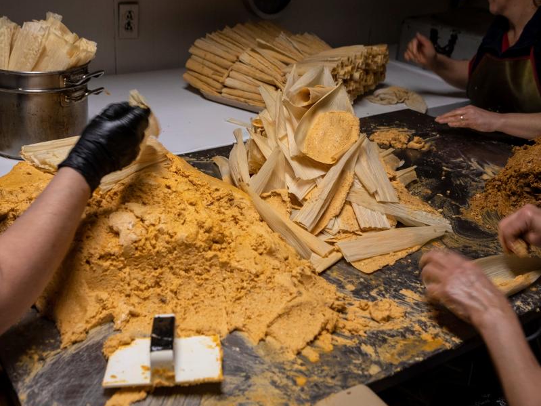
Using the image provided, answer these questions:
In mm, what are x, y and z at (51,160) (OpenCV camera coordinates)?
(-736, -143, 1719)

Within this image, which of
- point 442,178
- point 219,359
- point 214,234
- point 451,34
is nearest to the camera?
point 219,359

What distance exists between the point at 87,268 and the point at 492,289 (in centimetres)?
110

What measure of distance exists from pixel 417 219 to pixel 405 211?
0.05 m

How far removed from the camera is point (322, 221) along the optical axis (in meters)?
1.96

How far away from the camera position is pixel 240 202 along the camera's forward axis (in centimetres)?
178

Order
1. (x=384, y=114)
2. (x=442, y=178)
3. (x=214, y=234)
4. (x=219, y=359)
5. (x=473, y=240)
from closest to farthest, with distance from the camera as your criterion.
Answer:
1. (x=219, y=359)
2. (x=214, y=234)
3. (x=473, y=240)
4. (x=442, y=178)
5. (x=384, y=114)

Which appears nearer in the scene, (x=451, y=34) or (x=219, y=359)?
(x=219, y=359)

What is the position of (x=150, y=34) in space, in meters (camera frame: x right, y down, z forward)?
(-0.82, -1.15, 3.53)

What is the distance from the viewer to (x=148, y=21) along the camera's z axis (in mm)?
3458

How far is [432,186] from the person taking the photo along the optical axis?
7.87 feet

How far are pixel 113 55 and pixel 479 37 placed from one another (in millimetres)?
2630

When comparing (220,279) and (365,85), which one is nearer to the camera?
(220,279)

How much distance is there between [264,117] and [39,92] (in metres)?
0.97

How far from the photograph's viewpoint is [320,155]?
211 cm

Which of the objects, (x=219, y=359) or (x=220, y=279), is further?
(x=220, y=279)

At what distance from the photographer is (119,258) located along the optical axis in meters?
1.40

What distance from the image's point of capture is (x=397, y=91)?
12.0ft

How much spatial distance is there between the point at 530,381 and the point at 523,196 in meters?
1.21

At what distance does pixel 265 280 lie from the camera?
4.91 ft

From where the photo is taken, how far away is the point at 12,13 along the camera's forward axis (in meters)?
2.95

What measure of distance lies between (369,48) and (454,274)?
2.23 metres

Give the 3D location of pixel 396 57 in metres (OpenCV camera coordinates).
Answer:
(1.11, -1.29, 4.61)
